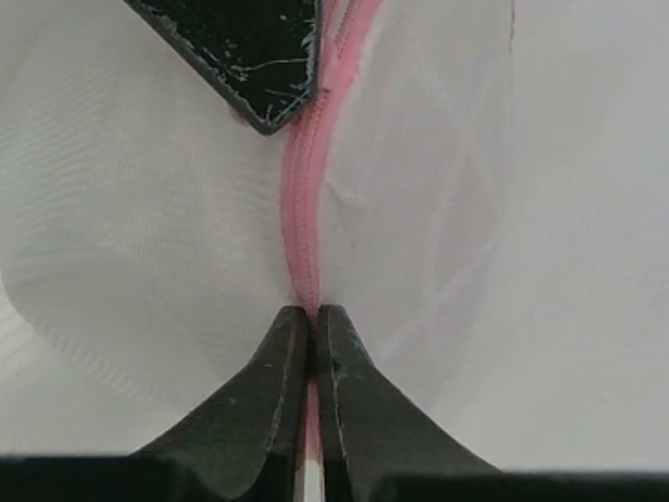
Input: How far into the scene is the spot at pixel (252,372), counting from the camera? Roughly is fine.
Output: 11 centimeters
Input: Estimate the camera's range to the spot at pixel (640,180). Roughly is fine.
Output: 35 centimeters
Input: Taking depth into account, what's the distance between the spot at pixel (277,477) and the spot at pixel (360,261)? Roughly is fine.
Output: 9 centimeters
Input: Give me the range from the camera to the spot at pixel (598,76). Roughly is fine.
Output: 35 centimeters
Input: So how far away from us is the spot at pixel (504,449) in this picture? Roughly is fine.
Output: 30 centimeters
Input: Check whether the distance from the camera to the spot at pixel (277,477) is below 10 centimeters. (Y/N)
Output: Y
